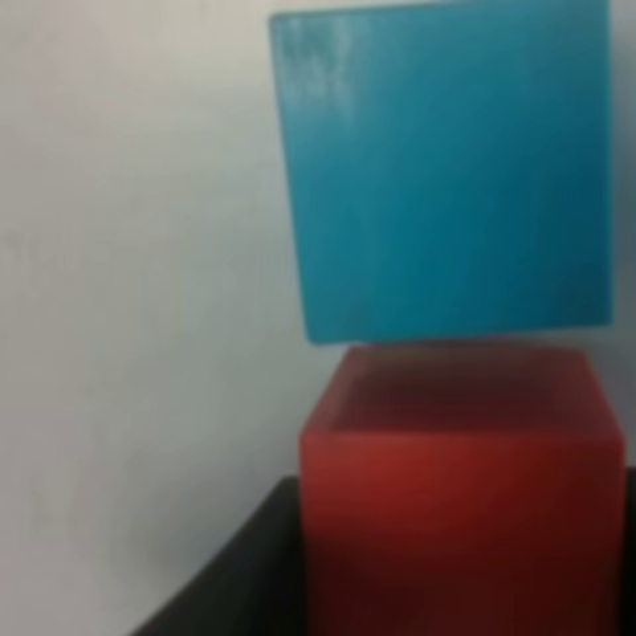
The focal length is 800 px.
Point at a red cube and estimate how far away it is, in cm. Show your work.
Position in the image: (464, 467)
Edges: (302, 490), (624, 490)
Size in pixels = 624 - 302 = 322 px
Actual size ~ 4.4 cm
Distance from the camera = focal length * actual size / size in pixels = 800 * 4.4 / 322 = 10.9 cm
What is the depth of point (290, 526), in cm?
11.4
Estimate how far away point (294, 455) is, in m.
0.150
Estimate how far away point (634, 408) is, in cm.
15.1
